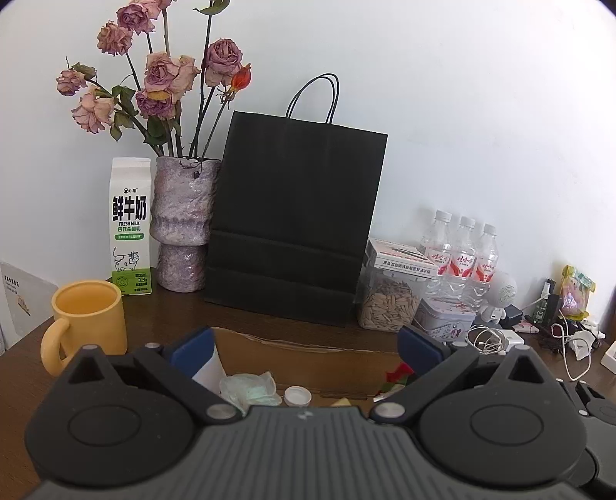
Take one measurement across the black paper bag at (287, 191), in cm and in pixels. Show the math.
True size: about 25.0 cm
Edge pixels: (219, 177), (373, 209)
Apparent size = sqrt((373 - 219)^2 + (209 - 177)^2) = 157 px
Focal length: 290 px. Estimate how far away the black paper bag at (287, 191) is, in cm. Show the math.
Depth = focal length * true size / apparent size = 290 * 25.0 / 157 = 46.2 cm
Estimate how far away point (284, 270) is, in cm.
47.0
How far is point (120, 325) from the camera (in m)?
0.284
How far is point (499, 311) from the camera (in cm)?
55.0
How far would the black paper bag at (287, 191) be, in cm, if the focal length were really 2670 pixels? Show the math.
Depth = focal length * true size / apparent size = 2670 * 25.0 / 157 = 425.2 cm
